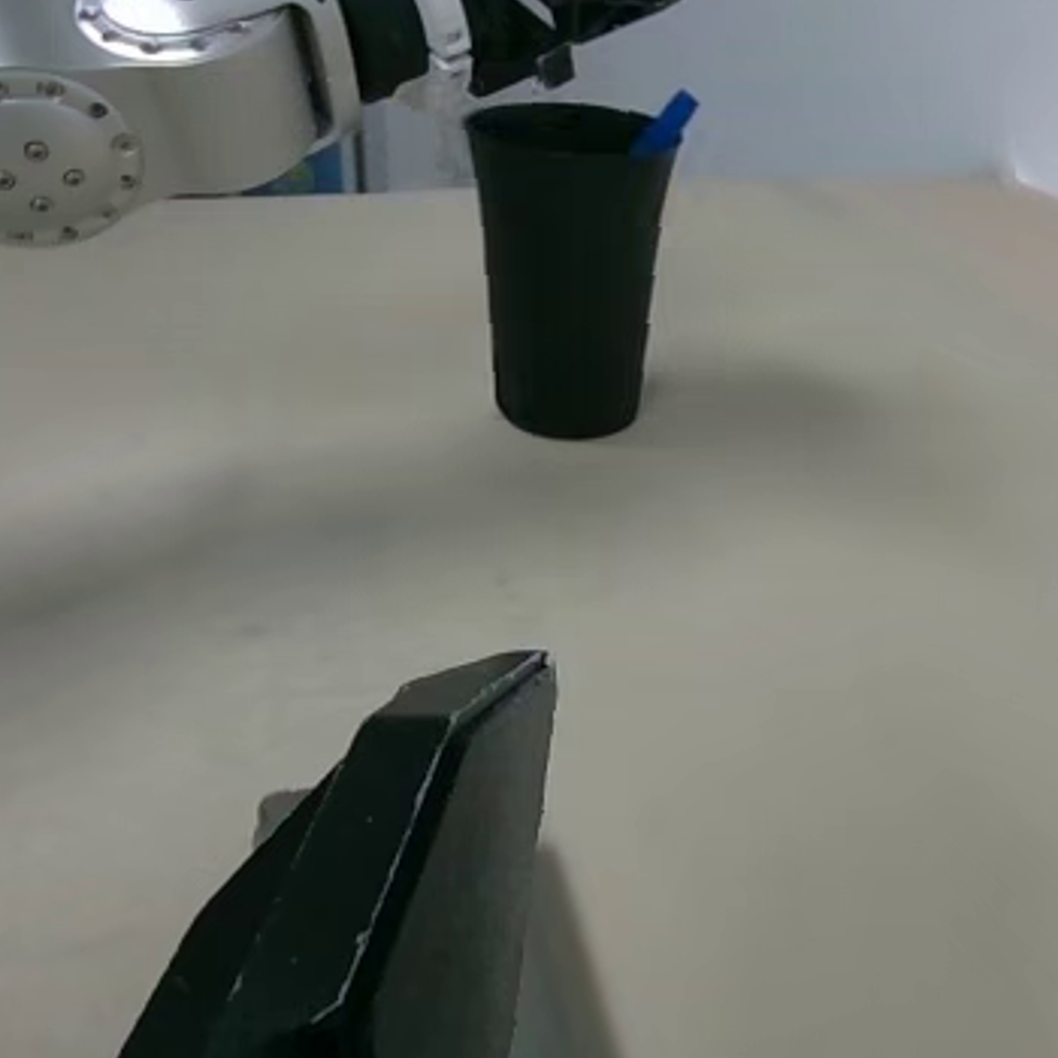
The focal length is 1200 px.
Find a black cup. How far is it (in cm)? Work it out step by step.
Location: (581, 306)
Opposite edges: (490, 278), (655, 261)
Size in the image = sqrt((655 - 490)^2 + (278 - 261)^2) = 166 px
Real size ≈ 6.1 cm
Distance = focal length * real size / size in the image = 1200 * 6.1 / 166 = 44.1 cm
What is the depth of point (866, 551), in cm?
40.2
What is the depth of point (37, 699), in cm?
30.6
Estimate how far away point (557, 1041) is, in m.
0.233
